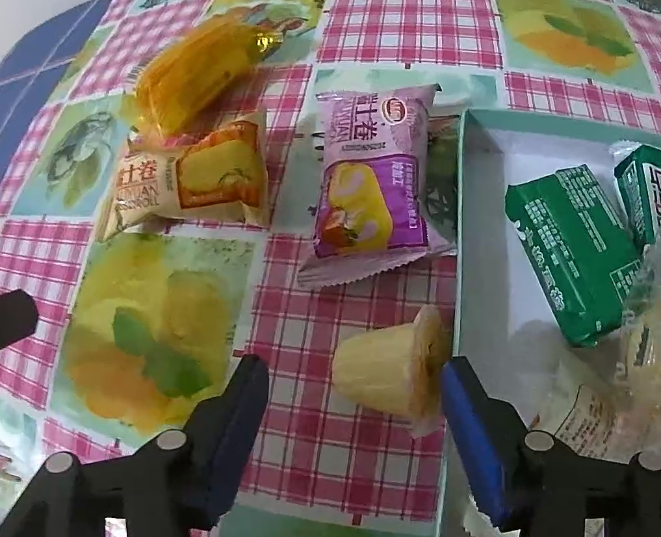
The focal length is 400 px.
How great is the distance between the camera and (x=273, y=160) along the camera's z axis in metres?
0.217

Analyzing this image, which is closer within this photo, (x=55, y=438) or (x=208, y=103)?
(x=55, y=438)

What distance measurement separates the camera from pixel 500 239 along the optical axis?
173mm

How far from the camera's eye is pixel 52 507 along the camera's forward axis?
0.154 ft

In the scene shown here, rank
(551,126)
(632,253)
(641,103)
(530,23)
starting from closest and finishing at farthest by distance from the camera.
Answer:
(632,253) → (551,126) → (641,103) → (530,23)

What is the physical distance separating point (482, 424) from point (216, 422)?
2.19 inches

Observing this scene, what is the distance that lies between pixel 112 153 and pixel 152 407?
0.181m

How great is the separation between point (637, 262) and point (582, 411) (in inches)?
2.61

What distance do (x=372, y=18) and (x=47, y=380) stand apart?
32.3 cm

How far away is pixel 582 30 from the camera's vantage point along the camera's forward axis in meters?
0.216

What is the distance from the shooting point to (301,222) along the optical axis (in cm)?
19.9

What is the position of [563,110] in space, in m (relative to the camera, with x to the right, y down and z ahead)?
(0.140, -0.095, 0.198)

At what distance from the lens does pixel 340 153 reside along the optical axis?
170mm

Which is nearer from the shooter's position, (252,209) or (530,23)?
(252,209)

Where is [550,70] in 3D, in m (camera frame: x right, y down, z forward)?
(0.141, -0.128, 0.208)

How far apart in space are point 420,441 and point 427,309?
57 mm

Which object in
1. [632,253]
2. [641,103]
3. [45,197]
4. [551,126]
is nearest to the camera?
[632,253]

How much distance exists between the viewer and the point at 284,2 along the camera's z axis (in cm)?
27.5

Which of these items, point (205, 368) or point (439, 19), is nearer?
point (205, 368)

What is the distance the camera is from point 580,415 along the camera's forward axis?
4.81 inches

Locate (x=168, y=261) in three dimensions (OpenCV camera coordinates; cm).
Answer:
(-8.7, -0.3, 20.4)

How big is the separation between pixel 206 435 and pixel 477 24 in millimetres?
287

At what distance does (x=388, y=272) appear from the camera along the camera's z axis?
0.593 feet
